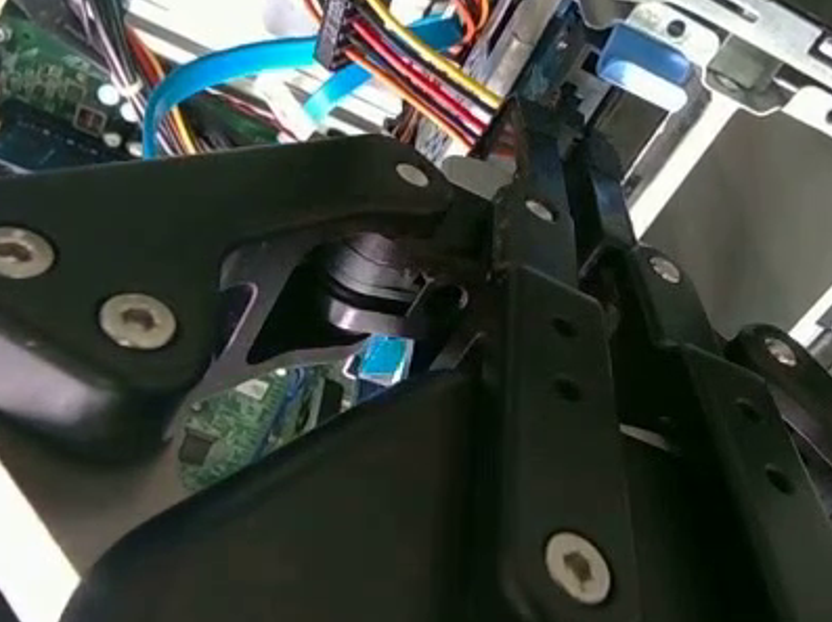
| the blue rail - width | 1.0 centimetres. |
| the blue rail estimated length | 1.6 centimetres. |
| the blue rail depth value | 14.7 centimetres. |
